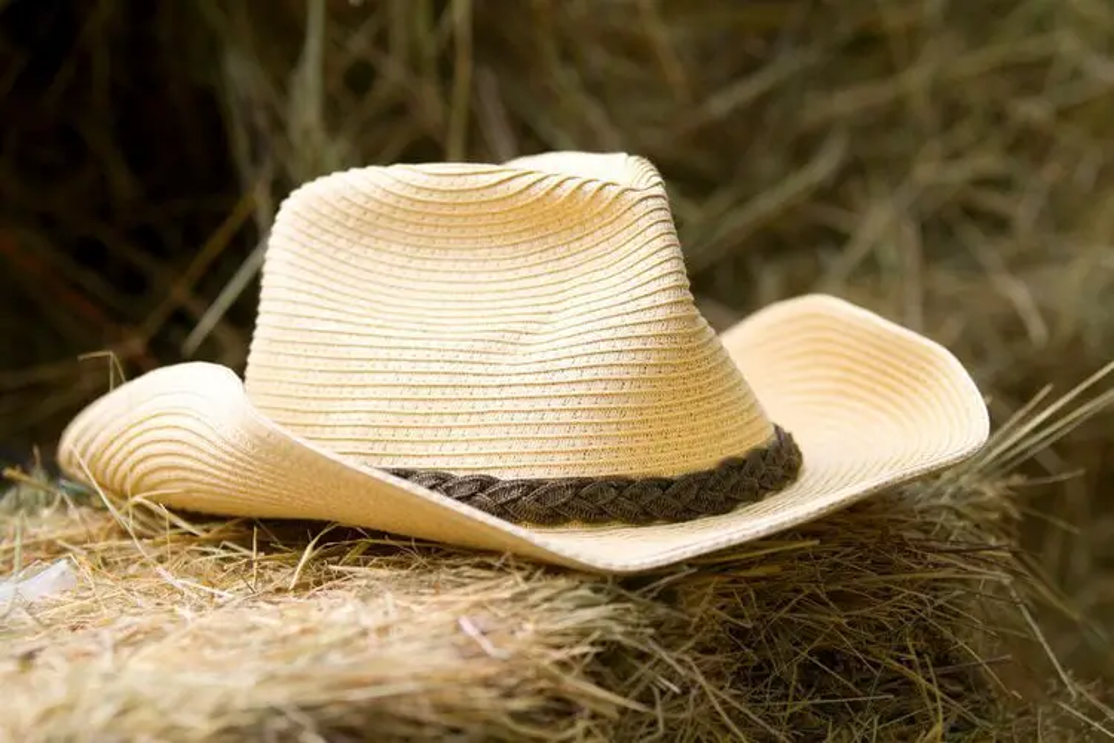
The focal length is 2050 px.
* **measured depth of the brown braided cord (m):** 0.73
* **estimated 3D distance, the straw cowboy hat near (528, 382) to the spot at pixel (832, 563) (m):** 0.13
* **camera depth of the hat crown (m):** 0.76
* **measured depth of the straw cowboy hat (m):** 0.74
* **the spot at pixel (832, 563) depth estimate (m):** 0.75
